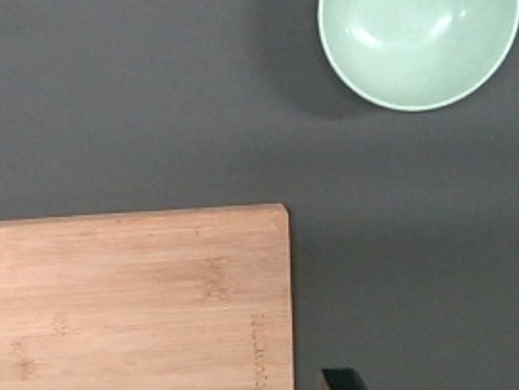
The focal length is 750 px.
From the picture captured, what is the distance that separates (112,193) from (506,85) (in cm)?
30.7

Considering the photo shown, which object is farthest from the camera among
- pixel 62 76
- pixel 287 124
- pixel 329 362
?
pixel 329 362

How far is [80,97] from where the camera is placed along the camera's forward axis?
54.0 cm

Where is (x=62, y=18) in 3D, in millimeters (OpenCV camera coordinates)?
(-143, -129, 522)

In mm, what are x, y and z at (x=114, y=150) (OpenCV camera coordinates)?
(-110, -33, 555)

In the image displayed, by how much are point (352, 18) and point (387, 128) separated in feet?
0.300

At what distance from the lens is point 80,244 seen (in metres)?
0.559

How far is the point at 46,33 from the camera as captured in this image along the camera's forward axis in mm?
523

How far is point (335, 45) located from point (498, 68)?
13.7 cm

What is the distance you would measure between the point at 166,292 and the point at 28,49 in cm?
21.3

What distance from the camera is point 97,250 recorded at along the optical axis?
1.843ft

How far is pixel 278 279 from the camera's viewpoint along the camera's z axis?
1.931ft

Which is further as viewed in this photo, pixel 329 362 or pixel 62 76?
pixel 329 362

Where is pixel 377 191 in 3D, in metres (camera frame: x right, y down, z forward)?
(0.089, -0.004, 0.593)

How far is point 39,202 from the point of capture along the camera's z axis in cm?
55.8

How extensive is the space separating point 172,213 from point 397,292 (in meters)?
0.192

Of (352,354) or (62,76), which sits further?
(352,354)

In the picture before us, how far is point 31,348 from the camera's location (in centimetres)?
57.7

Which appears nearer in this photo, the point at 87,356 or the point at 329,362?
the point at 87,356

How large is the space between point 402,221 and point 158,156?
0.197 meters

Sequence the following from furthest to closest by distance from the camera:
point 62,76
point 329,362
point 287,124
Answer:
point 329,362 → point 287,124 → point 62,76

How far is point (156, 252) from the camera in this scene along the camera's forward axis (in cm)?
56.9

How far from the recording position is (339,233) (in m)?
0.599
